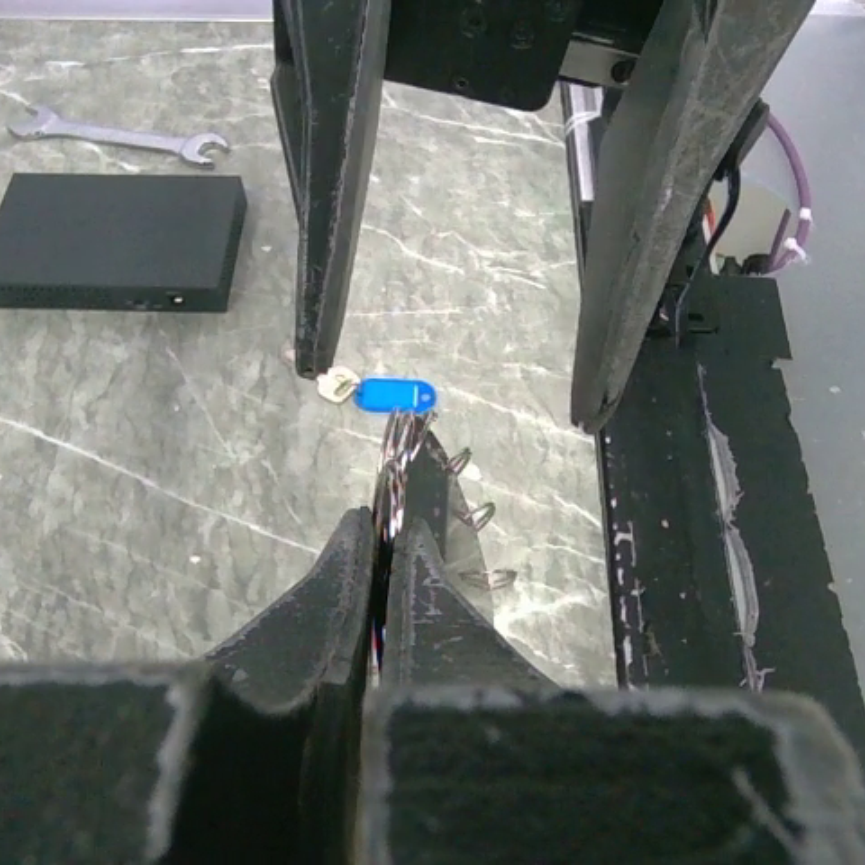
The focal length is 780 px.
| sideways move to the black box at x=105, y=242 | left 0.203 meters |
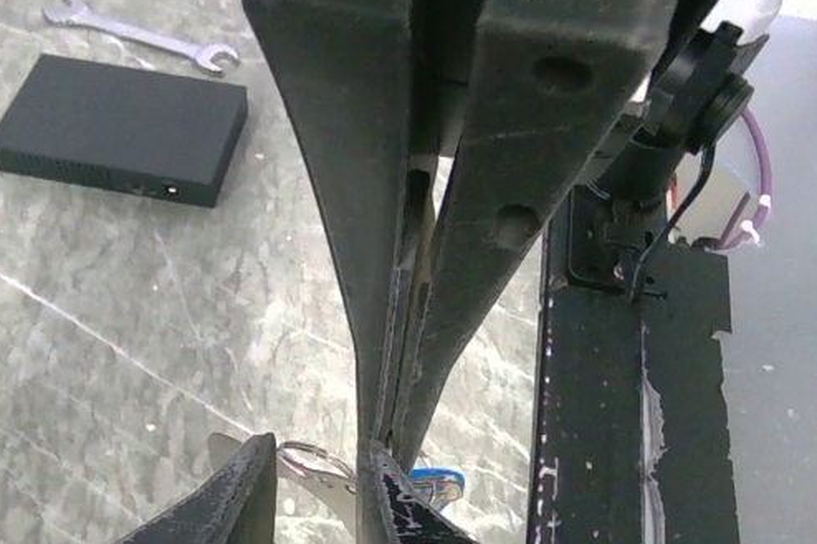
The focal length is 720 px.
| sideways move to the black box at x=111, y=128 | left 0.161 meters |
